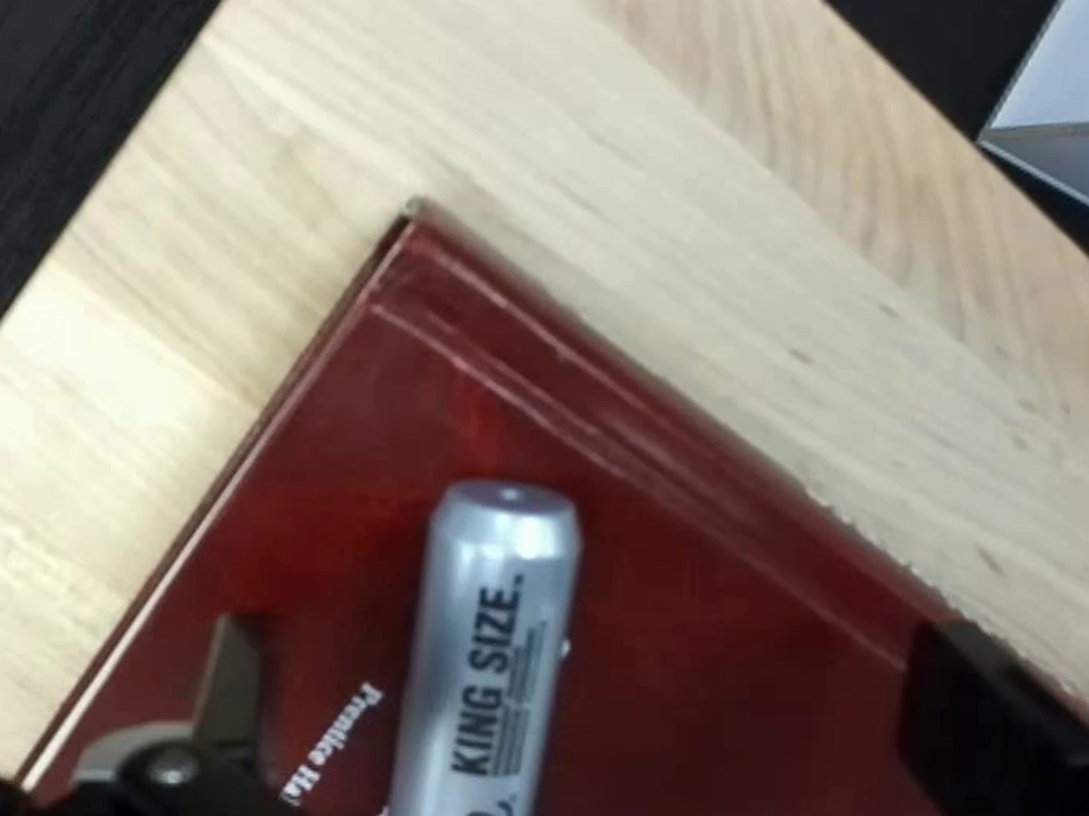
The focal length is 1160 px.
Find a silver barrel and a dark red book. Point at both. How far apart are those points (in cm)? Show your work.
Silver barrel: at (506, 531), depth ≈ 15.0 cm
Dark red book: at (731, 797), depth ≈ 18.4 cm
Offset across the image ≈ 5.8 cm
Depth offset = 18.4 - 15.0 = 3.4 cm
Straight-line distance = √(offset across the image² + depth offset²) = √(5.8² + 3.4²) = 6.7 cm
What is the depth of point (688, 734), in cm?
18.0
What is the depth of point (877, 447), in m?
0.208
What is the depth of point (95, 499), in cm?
20.4
